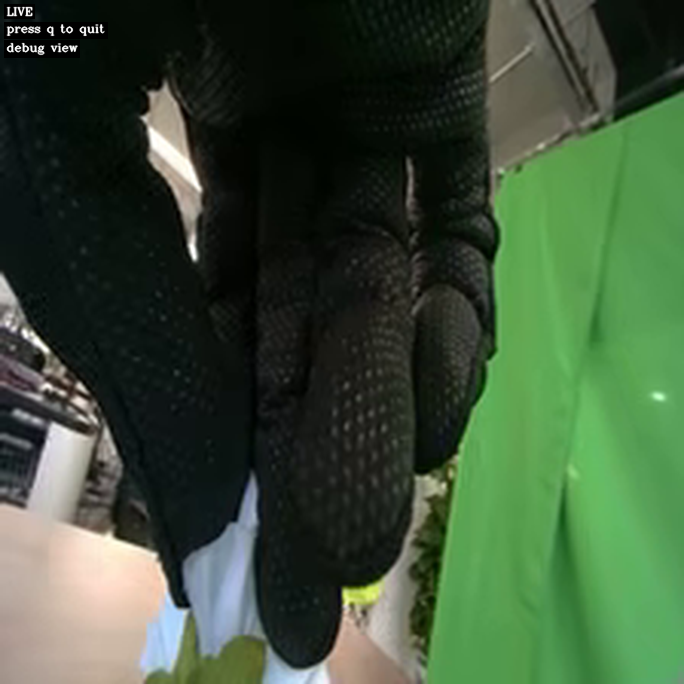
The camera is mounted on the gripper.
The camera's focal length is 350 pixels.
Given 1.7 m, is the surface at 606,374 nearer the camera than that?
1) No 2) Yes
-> 2
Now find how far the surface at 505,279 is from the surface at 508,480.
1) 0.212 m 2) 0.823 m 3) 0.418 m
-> 3
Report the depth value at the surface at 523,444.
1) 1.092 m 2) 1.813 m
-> 1
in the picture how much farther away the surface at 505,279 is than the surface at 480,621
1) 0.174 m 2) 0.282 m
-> 1
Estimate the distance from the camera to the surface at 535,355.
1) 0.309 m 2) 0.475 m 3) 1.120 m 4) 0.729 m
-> 3
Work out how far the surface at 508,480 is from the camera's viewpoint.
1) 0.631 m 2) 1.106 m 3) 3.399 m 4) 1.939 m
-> 2
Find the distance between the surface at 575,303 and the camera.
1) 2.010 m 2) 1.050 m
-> 2
